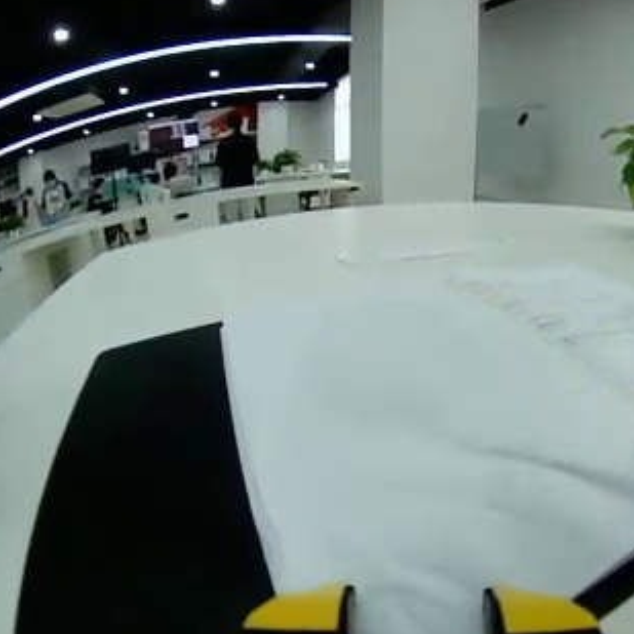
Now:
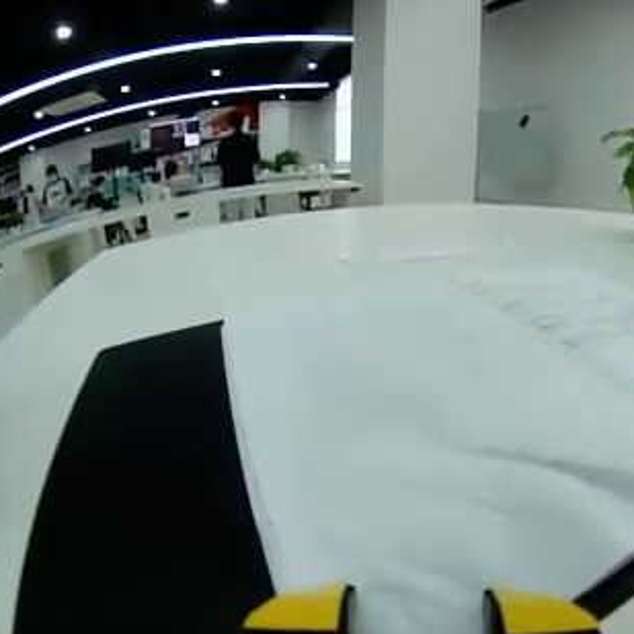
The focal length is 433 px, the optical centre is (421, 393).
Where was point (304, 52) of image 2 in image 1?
[302, 52]
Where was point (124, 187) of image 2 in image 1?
[123, 189]
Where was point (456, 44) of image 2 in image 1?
[454, 42]
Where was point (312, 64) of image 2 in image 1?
[311, 64]
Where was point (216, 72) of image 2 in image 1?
[214, 73]
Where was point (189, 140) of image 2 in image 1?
[188, 141]
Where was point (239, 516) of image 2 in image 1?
[239, 517]
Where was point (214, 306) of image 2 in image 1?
[213, 308]
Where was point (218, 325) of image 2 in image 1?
[217, 326]
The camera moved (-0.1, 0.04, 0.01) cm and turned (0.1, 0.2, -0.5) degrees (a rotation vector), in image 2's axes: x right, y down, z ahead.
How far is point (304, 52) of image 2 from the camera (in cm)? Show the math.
Same point in image 1: (302, 52)
Lens distortion: too large to triangulate
Depth ≈ 465.9 cm
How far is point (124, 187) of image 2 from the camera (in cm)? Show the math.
Same point in image 1: (123, 189)
Lens distortion: too large to triangulate
Depth ≈ 403.4 cm
